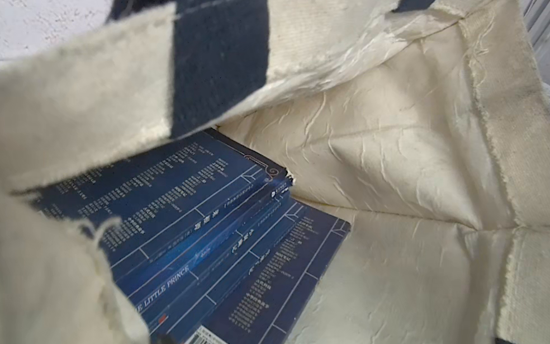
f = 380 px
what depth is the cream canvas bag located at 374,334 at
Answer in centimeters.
I'd say 28.1 cm.
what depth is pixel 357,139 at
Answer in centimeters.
I'd say 29.9 cm.
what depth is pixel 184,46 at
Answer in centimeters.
I'd say 7.5 cm.
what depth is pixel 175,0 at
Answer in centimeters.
I'd say 6.9 cm.
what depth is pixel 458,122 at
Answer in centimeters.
I'd say 27.5 cm.
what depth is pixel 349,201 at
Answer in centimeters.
I'd say 33.2 cm.
